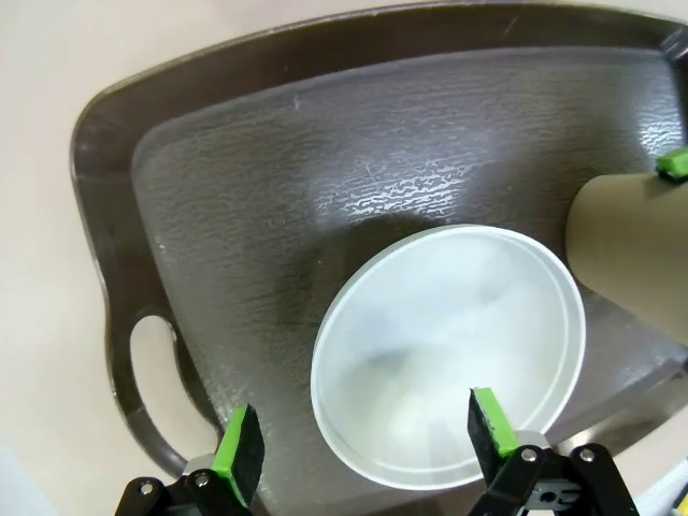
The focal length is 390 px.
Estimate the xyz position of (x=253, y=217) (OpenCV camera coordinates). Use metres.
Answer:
(-0.037, -0.021, 0.167)

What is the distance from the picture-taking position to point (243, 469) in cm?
10.4

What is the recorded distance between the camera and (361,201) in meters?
0.174

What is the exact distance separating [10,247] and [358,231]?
6.95 inches

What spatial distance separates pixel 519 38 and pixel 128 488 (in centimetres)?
25.2

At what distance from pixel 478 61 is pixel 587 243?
0.110m

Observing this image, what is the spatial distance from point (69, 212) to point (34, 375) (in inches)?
3.75

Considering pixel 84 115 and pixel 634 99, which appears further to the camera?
pixel 634 99

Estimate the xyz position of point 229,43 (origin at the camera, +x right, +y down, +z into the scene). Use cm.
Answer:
(-4.7, -9.7, 14.7)

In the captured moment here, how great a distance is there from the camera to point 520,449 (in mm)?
91

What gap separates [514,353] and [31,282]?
25.2 centimetres

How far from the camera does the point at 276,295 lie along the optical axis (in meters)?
0.177

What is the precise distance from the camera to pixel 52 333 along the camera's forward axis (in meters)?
0.160

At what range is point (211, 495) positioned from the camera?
0.085m

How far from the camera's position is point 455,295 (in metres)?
0.181

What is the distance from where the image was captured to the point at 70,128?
5.57 inches

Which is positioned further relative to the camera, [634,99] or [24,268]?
[634,99]

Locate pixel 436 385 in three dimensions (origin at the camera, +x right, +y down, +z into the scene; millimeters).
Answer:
(52, 62, 192)

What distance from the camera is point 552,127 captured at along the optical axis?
7.21 inches

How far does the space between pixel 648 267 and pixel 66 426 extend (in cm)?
30.6
